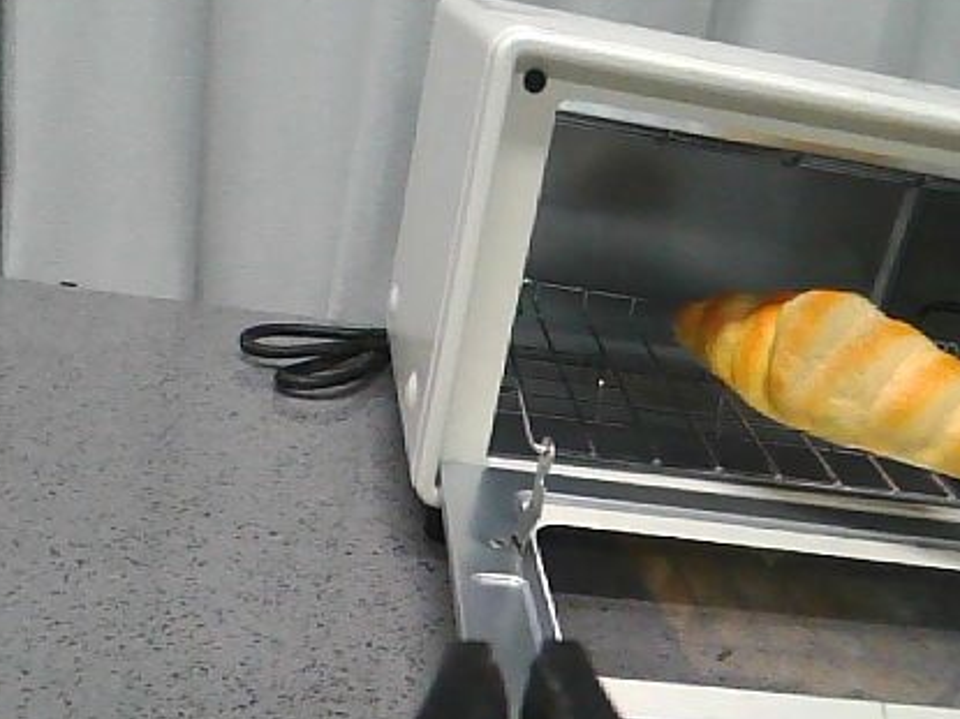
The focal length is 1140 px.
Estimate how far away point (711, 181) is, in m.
0.650
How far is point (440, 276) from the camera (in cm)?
42.8
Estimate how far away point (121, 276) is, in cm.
66.4
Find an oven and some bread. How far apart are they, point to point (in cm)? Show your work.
Oven: pixel (875, 655), depth: about 44.4 cm
Bread: pixel (820, 359), depth: about 43.4 cm
Difference across the image: about 11.7 cm
Depth difference = 44.4 - 43.4 = 1.0 cm
Total distance = sqrt(difference across the image^2 + depth difference^2) = sqrt(11.7^2 + 1.0^2) = 11.7 cm
